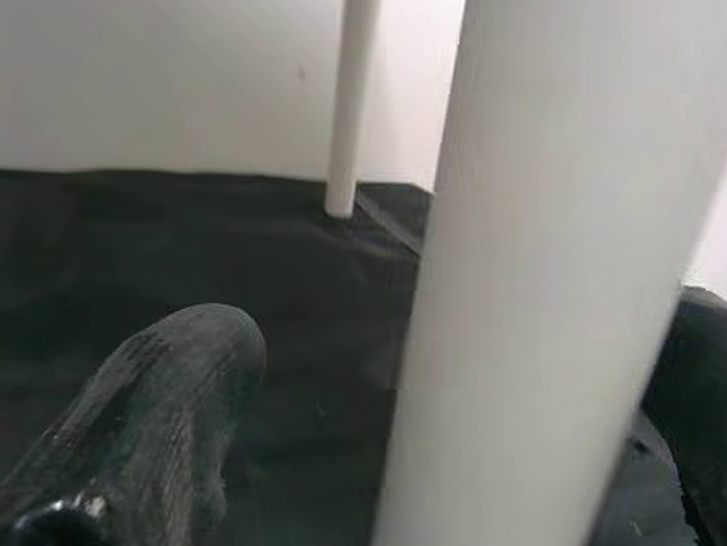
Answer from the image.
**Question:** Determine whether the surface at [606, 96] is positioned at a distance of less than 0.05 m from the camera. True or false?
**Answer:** False.

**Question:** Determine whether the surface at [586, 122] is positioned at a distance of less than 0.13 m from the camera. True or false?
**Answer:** True.

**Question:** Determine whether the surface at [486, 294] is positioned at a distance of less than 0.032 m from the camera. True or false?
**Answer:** False.

